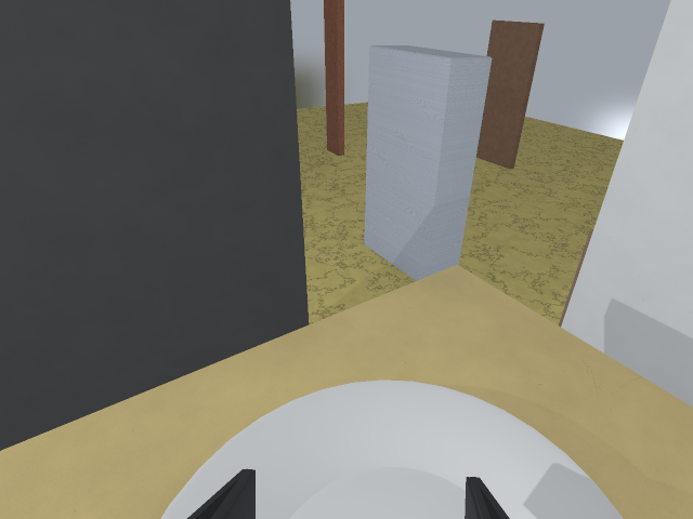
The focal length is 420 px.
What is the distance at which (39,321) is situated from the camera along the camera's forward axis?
543mm

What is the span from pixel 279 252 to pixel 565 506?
22.08 inches

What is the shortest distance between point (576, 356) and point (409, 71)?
142.6 cm

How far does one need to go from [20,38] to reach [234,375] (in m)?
0.394

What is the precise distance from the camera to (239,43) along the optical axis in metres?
0.523

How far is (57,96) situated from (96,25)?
3.24 inches

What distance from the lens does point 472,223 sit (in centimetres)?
232.8

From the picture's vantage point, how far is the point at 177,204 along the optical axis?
569mm

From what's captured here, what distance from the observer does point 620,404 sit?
246 mm

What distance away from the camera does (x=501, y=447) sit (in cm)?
20.8

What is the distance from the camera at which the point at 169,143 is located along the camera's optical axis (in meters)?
0.531

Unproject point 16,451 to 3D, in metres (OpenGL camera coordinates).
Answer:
(-0.168, -0.099, -0.233)

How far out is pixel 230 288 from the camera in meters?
0.668

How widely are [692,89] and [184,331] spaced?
0.723m

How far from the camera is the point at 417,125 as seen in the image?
1541mm

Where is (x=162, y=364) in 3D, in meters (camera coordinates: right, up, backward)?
(-0.274, -0.159, -0.663)

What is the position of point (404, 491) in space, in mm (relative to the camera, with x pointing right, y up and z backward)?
(28, -112, -202)
